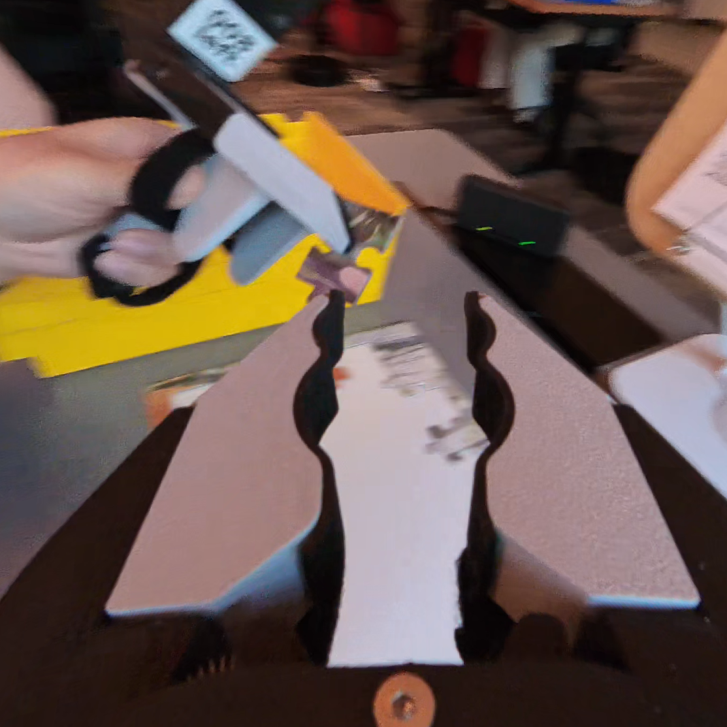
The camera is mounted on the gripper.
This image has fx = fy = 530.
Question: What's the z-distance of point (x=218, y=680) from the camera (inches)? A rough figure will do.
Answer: 2 inches

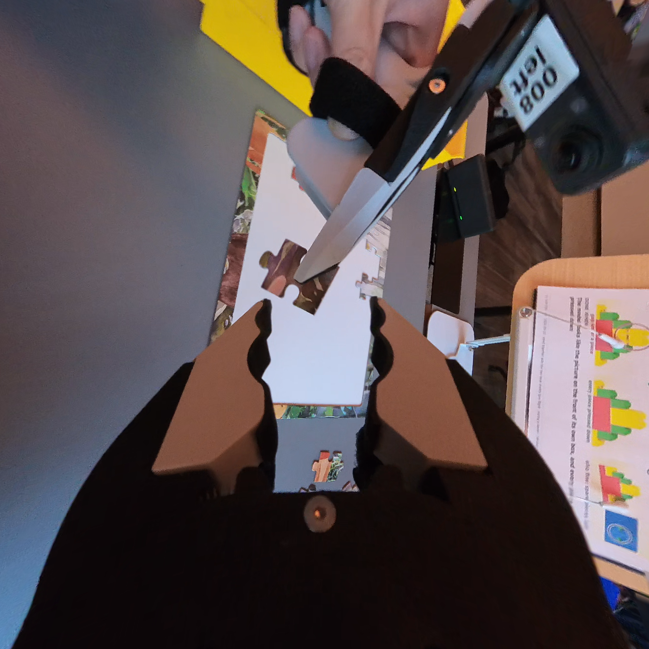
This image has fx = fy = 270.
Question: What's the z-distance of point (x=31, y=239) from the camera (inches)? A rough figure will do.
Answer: 7 inches

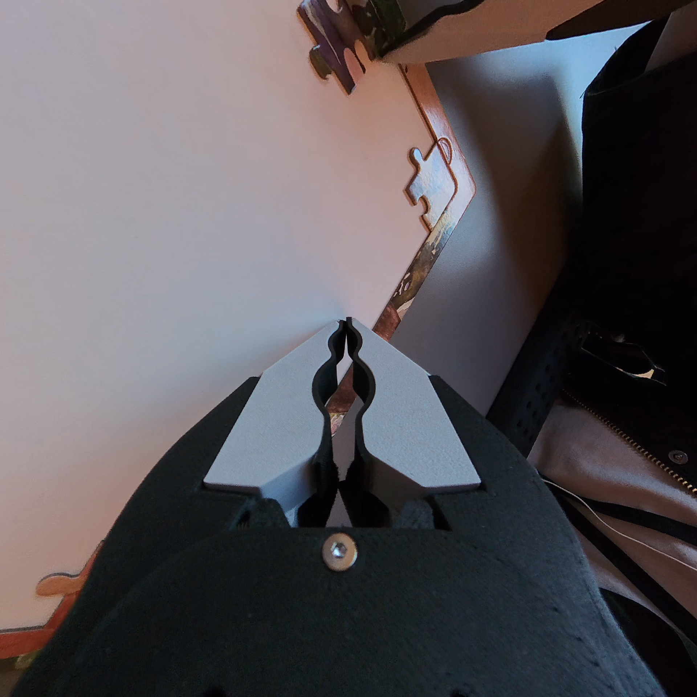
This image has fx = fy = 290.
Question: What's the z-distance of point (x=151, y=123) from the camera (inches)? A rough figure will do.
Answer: 4 inches

